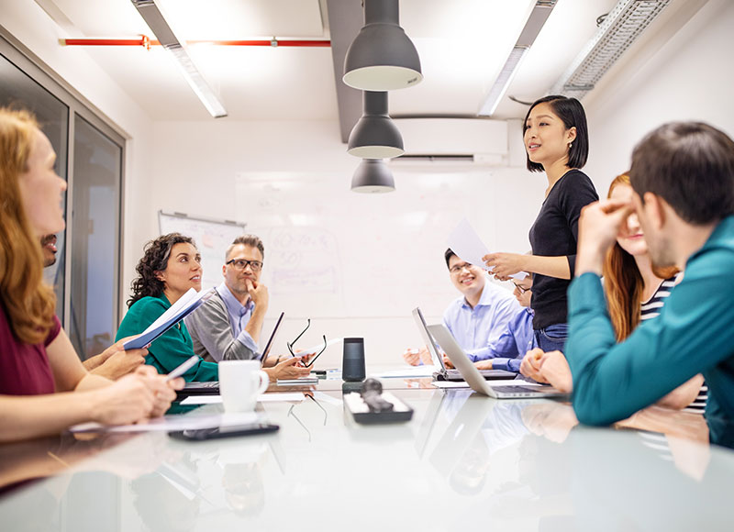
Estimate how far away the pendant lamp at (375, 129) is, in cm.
300.4
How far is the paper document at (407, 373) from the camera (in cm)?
237.7
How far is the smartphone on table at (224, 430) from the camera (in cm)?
98.1
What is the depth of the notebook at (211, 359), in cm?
168.4
